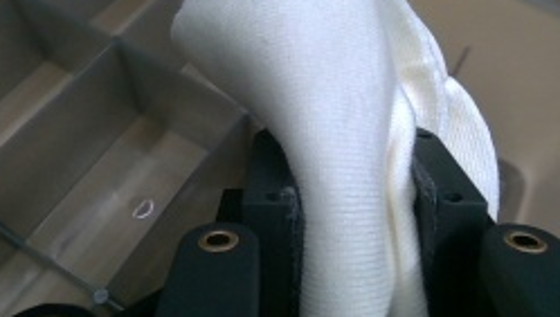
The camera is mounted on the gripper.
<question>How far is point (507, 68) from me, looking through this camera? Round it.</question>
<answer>7in.</answer>
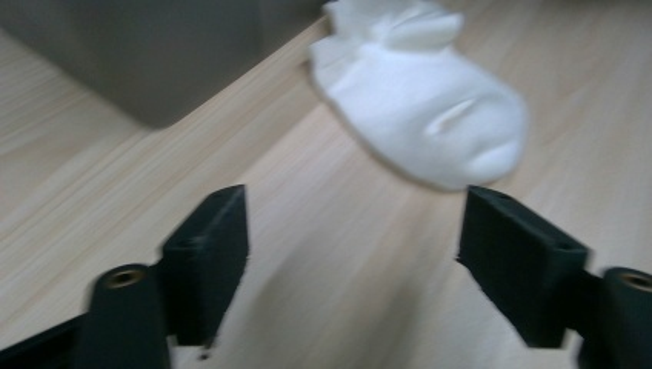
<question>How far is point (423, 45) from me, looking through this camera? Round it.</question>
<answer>7in.</answer>
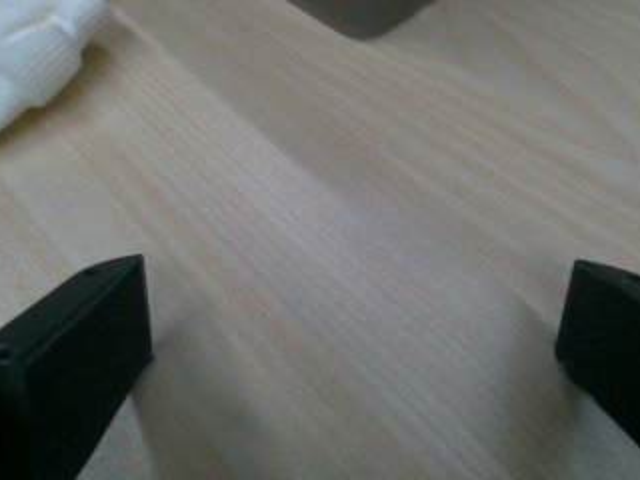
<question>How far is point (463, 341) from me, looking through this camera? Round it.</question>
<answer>4in.</answer>
